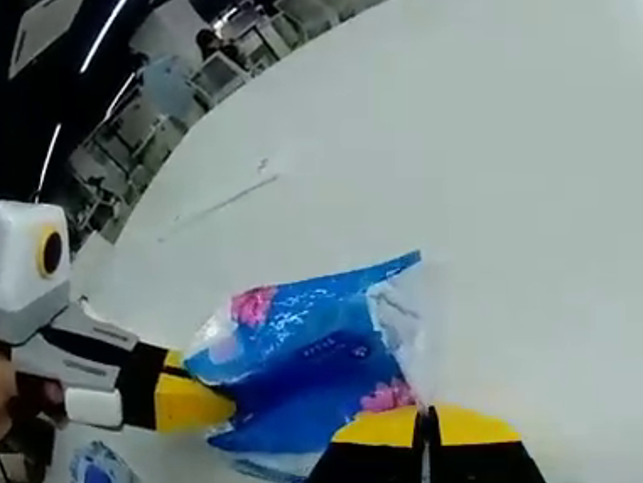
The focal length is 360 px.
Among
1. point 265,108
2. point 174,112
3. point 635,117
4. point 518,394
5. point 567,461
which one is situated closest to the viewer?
point 567,461

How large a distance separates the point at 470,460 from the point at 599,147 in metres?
0.163

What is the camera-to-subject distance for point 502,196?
0.531 ft

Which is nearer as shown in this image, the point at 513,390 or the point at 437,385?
the point at 513,390

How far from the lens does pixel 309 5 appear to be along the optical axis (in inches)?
89.42

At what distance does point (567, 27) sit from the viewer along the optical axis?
21.6 cm

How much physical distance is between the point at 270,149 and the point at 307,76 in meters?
0.211

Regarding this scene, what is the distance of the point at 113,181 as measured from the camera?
4492mm

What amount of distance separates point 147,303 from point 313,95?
34.4 cm

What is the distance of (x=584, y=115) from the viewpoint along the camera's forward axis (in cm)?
15.4

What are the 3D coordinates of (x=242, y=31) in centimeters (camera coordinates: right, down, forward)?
(-91.0, -202.0, 303.2)

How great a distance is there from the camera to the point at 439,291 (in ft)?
0.507

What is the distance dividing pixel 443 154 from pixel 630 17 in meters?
0.231

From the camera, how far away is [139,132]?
462.1 cm

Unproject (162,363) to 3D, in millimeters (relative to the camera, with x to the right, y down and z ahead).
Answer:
(-99, 70, 189)

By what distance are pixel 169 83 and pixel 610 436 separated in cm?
386.8

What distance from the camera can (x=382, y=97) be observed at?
320 mm

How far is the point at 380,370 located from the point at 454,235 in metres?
0.076

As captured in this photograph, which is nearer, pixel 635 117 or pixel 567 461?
pixel 567 461

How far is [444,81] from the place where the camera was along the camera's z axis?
27.0 cm

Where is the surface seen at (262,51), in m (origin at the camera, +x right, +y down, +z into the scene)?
(-0.701, -1.878, 3.221)

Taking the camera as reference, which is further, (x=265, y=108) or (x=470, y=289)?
(x=265, y=108)

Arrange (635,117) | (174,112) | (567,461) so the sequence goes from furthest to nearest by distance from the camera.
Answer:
(174,112) → (635,117) → (567,461)
